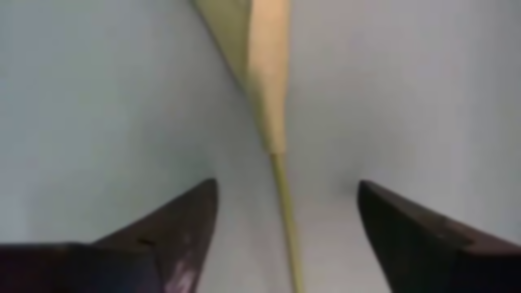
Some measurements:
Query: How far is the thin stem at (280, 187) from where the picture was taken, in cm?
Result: 11.2
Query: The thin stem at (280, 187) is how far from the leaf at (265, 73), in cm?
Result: 4.8
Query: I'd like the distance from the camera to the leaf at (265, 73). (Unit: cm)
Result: 9.4
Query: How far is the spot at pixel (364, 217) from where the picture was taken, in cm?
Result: 9.9
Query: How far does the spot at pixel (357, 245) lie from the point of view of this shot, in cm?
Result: 12.0
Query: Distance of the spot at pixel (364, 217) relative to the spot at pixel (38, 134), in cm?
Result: 13.2
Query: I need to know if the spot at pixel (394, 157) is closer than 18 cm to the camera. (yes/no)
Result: yes
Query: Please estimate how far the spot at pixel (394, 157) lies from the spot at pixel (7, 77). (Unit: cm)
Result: 15.8
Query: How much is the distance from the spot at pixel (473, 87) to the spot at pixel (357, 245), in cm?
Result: 8.4
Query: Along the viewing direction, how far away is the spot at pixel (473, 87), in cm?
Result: 11.0
